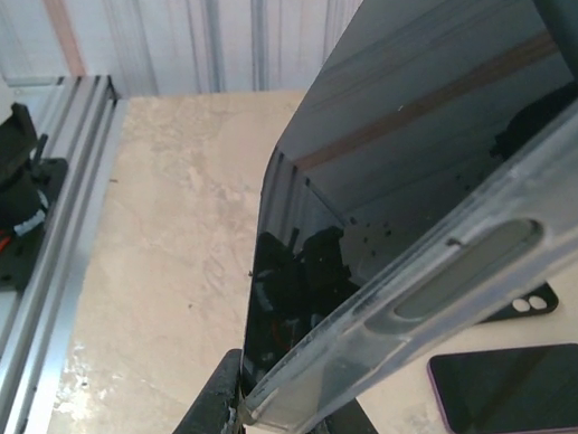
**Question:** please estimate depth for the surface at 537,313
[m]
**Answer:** about 0.429 metres

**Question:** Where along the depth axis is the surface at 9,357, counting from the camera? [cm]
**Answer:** about 38.7 centimetres

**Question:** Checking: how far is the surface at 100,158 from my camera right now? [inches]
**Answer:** about 23.1 inches

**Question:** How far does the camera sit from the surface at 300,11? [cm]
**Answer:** about 67.3 centimetres

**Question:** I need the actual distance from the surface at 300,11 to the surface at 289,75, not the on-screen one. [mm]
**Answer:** about 106 millimetres

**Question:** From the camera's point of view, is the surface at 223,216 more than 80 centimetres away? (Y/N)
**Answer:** N

